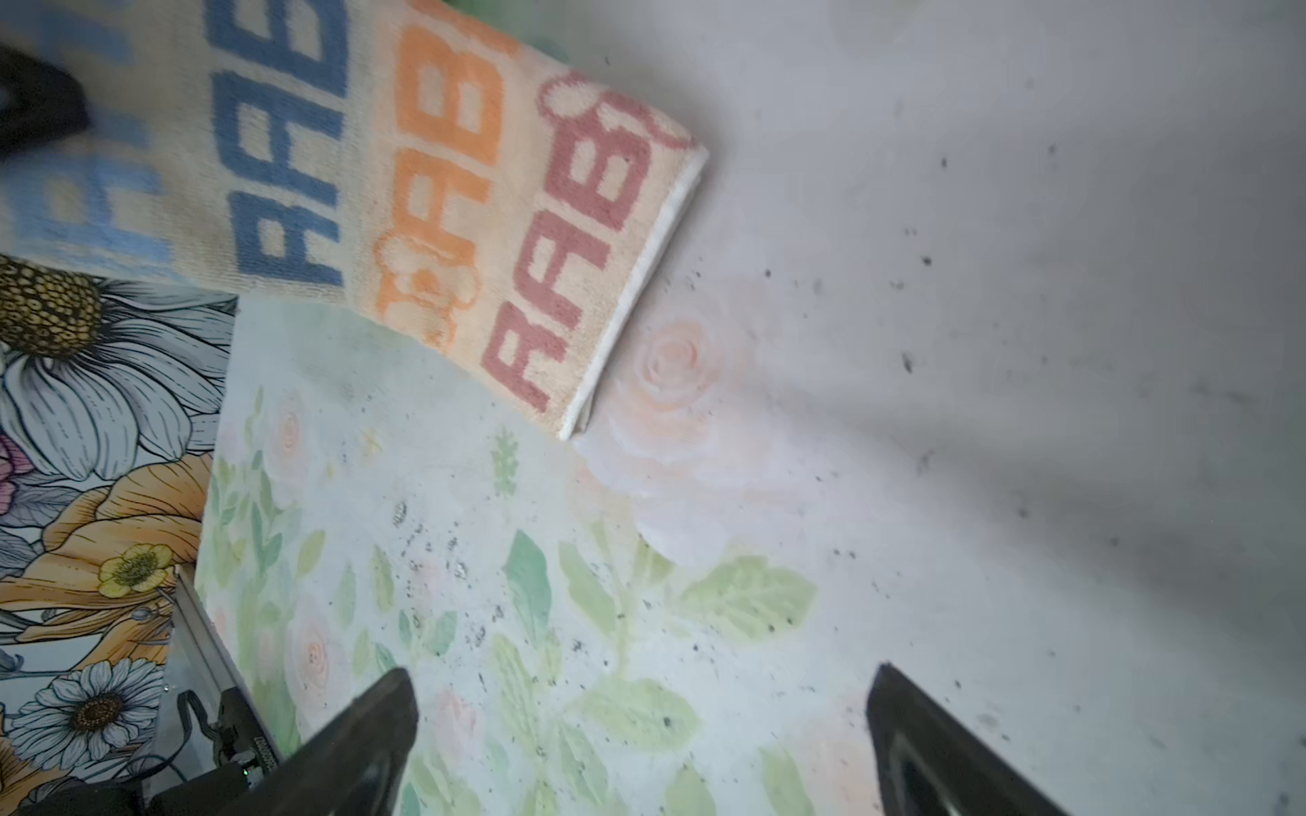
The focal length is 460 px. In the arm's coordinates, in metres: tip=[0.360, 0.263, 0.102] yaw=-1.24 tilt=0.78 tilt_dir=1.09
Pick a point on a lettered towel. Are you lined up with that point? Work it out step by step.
Lettered towel: at (423, 198)
Spot straight below the gripper: (772, 593)
Offset right in the image ~ -0.136 m
Offset up in the image ~ 0.156 m
Image right, in the arm's axes = (cos(yaw), sin(yaw)) = (cos(-1.24), sin(-1.24)) = (0.325, -0.946)
Image up, in the arm's axes = (-sin(yaw), cos(yaw)) = (0.946, 0.325)
Move = offset right * image right + offset up * image up = -0.136 * (0.325, -0.946) + 0.156 * (0.946, 0.325) = (0.103, 0.179) m
Target = tip + move = (0.360, 0.263) + (0.103, 0.179) = (0.463, 0.442) m
Length of the move = sqrt(0.103**2 + 0.179**2) = 0.207 m
Lined up (within 0.02 m)? 0.207 >= 0.02, so no
